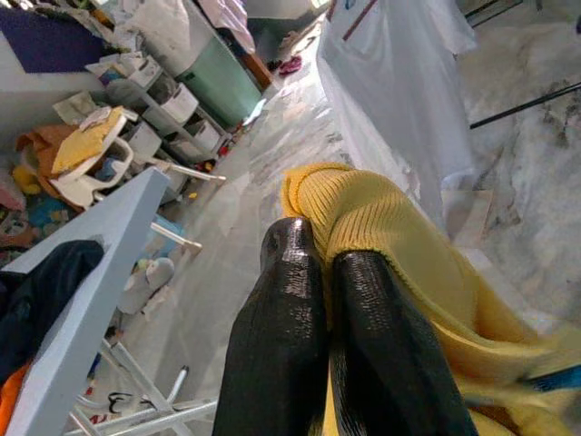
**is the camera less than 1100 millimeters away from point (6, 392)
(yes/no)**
yes

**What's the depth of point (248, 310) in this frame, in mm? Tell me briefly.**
About 65 millimeters from the camera.

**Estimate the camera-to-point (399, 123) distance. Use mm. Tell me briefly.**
Approximately 769 millimeters.

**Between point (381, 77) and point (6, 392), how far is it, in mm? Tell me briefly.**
approx 791 millimeters

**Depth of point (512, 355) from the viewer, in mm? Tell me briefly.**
Close to 93 millimeters.

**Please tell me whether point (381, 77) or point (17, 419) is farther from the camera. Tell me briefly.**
Point (381, 77), I'd say.

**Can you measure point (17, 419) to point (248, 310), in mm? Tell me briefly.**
Just about 555 millimeters.

